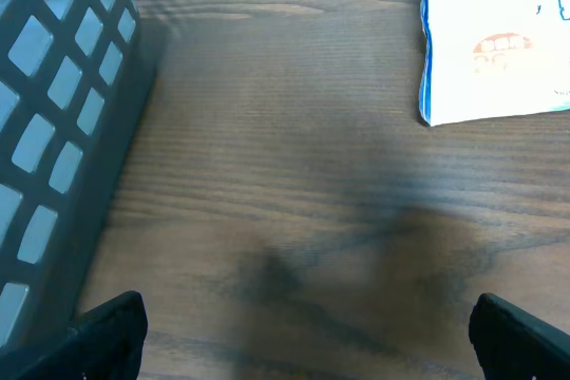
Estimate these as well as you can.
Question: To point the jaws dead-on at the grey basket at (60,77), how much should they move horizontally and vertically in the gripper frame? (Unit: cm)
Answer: 11.7 centimetres left, 4.9 centimetres up.

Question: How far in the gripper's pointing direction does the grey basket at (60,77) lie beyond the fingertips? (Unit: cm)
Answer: 10.0 centimetres.

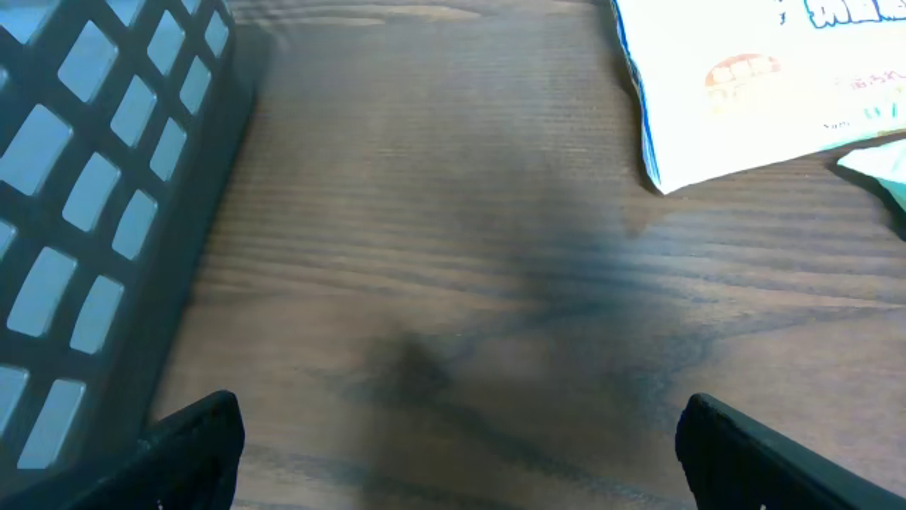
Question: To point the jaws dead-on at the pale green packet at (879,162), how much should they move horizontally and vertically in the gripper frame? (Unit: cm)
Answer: 17.3 centimetres right, 2.5 centimetres up.

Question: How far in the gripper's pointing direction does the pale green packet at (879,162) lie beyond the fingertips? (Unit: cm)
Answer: 11.3 centimetres.

